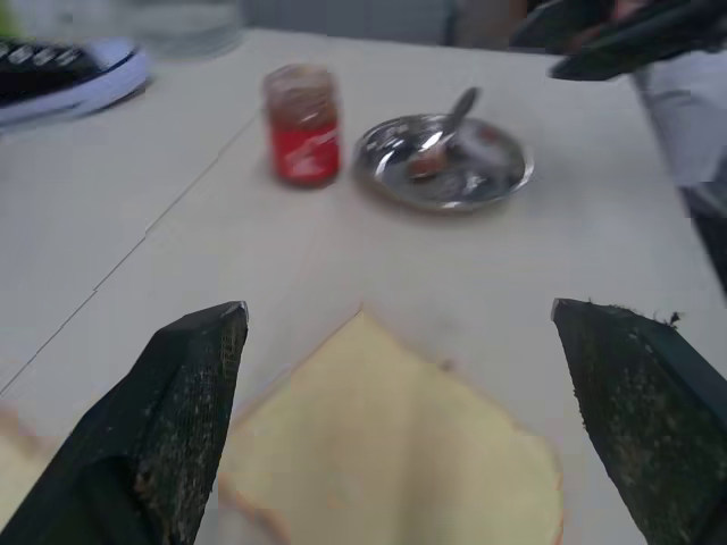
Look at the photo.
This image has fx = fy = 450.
Of the point at x=607, y=416 and the small silver spoon, which is a longer way from the camera? -> The small silver spoon.
Which has more distance from the camera: the point at x=590, y=371 or the point at x=393, y=496? -> The point at x=393, y=496.
Tell me the distance from the viewpoint to the point at x=482, y=151. In meters, please. No need to be exact. -> About 0.38 metres.
